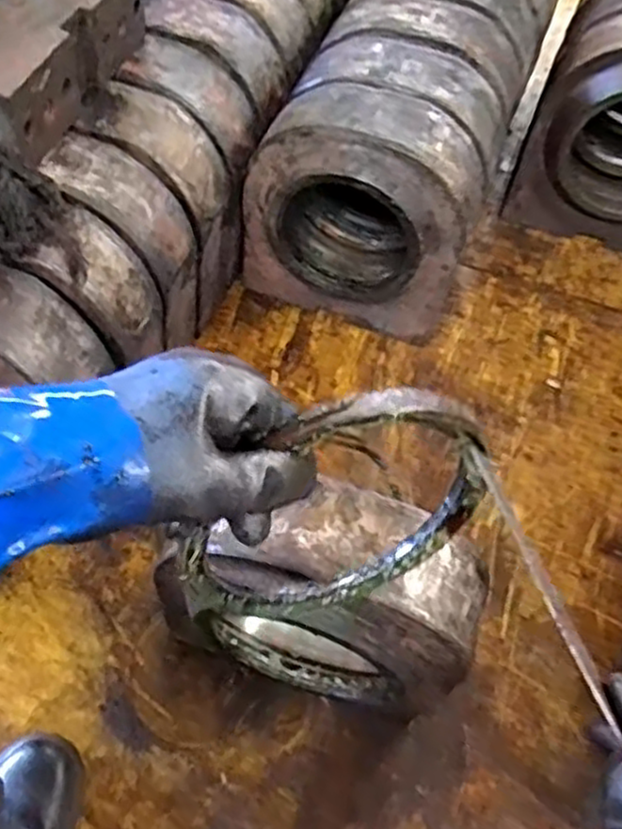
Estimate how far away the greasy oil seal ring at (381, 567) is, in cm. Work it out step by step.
Endpoints: (182, 541), (485, 454)
Real size ≈ 19.3 cm
Size in the image = √((485 − 182)² + (541 − 454)²) = 315 px
Focal length ≈ 740 px
Distance = focal length × real size / size in the image = 740 × 19.3 / 315 = 45.3 cm
